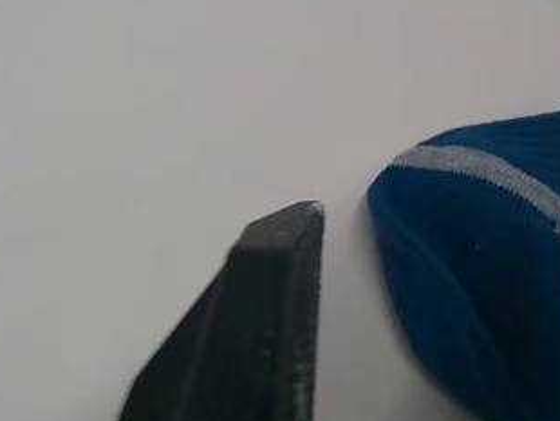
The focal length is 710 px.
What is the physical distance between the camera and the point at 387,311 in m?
0.12

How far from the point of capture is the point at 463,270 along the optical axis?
4.74 inches

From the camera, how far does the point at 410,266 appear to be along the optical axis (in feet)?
0.41

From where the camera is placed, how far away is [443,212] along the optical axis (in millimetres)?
129

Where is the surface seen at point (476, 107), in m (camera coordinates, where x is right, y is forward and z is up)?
(0.046, 0.163, 0.024)

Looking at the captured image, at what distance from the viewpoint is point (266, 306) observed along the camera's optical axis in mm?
70

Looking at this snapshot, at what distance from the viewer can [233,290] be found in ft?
0.24

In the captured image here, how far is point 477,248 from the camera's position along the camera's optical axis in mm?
120

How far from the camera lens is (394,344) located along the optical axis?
0.12 m

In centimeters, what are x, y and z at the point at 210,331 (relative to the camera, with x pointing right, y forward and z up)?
(-0.6, 6.9, -1.1)

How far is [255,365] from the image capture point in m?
0.07
